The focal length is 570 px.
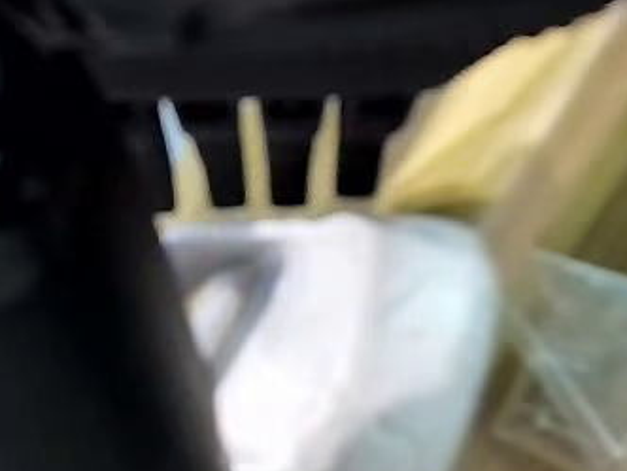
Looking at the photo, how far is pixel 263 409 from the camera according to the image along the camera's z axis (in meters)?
0.14

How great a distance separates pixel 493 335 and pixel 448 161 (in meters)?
0.06

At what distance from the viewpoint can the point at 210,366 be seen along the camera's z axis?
0.15 m

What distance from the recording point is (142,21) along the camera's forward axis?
54mm

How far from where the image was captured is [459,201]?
0.17m

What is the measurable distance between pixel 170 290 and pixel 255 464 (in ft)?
0.24

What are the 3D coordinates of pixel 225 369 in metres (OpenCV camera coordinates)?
(-0.023, 0.035, 0.152)

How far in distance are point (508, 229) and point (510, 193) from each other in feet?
0.04

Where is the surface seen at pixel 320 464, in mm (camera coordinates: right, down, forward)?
(1, 53, 135)

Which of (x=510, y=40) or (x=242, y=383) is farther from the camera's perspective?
(x=242, y=383)

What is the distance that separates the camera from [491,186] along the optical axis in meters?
0.16

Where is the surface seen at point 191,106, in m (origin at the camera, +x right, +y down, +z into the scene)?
(-0.023, -0.024, 0.104)

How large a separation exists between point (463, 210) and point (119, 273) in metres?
0.12

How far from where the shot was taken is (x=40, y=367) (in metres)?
0.06

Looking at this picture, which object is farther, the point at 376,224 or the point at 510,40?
the point at 376,224

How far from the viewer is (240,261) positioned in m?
0.16

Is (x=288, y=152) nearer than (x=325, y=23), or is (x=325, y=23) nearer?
(x=325, y=23)

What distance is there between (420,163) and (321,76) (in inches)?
5.44

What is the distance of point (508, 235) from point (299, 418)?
75mm

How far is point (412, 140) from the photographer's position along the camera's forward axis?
0.690 feet

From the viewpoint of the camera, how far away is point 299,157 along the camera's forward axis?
0.444 ft
